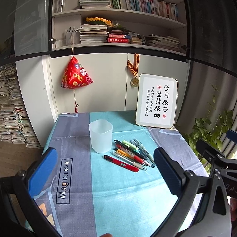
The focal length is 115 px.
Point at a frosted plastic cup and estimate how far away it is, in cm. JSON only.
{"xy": [100, 136], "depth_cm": 34.3}
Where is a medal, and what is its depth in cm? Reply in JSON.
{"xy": [134, 81], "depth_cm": 75.5}
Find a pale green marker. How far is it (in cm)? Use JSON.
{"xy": [129, 144], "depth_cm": 39.2}
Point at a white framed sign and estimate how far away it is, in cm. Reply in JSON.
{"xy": [156, 104], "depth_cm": 49.1}
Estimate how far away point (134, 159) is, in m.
0.35
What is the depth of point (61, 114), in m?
0.61
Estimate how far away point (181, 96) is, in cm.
84.6
